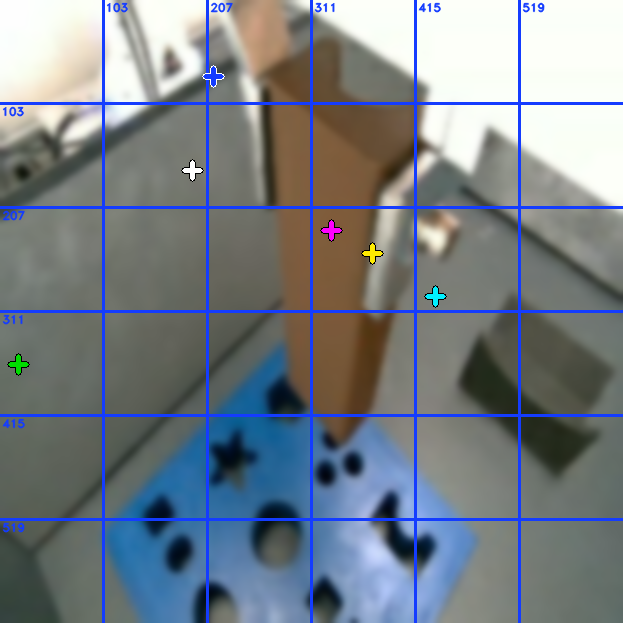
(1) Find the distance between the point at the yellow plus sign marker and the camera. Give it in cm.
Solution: 12.9 cm.
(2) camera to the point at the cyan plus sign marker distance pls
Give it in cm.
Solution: 51.9 cm.
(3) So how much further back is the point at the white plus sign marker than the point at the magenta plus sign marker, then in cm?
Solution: 30.0 cm.
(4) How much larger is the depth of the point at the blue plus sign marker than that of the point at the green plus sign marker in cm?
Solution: 12.6 cm.
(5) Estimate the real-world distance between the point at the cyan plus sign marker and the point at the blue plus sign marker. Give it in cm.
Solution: 35.1 cm.
